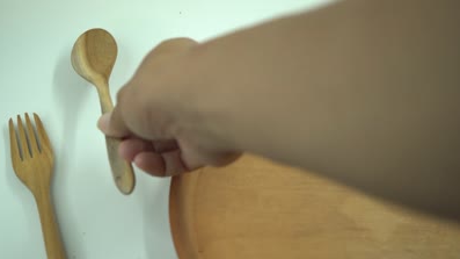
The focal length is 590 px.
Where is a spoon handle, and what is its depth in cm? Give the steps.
Pixel: (112, 149)
Endpoints: (100, 83), (126, 194)
Apparent size = sqrt((126 - 100)^2 + (194 - 83)^2) = 114 px
Actual size ≈ 10.5 cm
Depth = focal length * actual size / apparent size = 590 * 10.5 / 114 = 54.3 cm
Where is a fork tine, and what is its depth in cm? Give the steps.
Pixel: (23, 141)
Endpoints: (19, 115), (27, 158)
Apparent size = sqrt((27 - 19)^2 + (158 - 115)^2) = 44 px
Actual size ≈ 4.2 cm
Depth = focal length * actual size / apparent size = 590 * 4.2 / 44 = 56.3 cm
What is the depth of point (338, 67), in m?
0.321
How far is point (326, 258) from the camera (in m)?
0.573
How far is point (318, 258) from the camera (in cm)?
57.3
